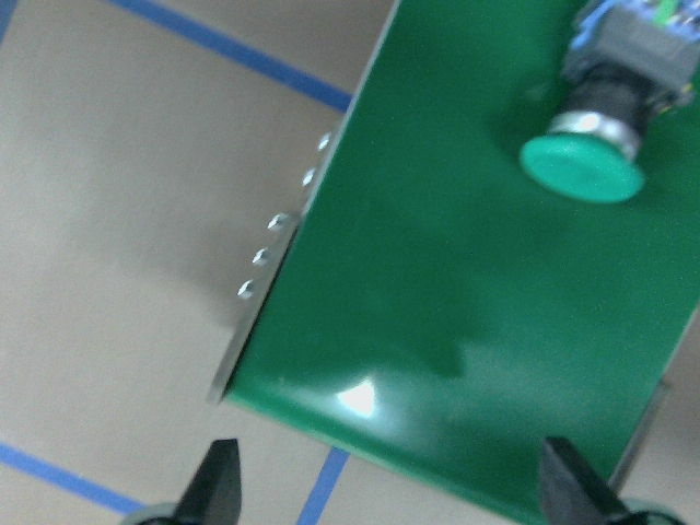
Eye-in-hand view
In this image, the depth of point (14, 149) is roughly 0.248 metres.
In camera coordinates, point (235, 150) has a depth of 0.252 metres.
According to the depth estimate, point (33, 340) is 0.256 metres from the camera.
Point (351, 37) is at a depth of 0.250 metres.
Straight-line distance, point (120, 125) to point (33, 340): 0.118 metres.
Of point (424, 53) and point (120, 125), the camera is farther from point (120, 125).
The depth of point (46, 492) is 0.262 metres.
